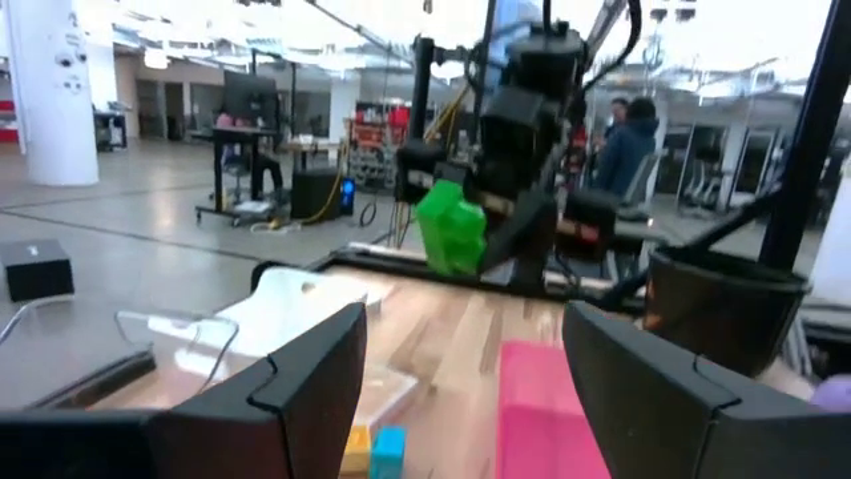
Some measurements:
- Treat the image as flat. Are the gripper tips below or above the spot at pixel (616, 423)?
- above
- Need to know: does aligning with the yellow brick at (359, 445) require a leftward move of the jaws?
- yes
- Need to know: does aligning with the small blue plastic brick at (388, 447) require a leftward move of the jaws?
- yes
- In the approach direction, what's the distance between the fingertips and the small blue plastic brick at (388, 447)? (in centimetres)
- 15.1 centimetres
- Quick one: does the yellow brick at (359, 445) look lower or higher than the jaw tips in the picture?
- lower
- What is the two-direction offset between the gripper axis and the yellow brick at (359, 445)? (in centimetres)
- left: 6.5 centimetres, then down: 20.5 centimetres
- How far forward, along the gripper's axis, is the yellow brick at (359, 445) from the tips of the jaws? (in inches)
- 6.4 inches
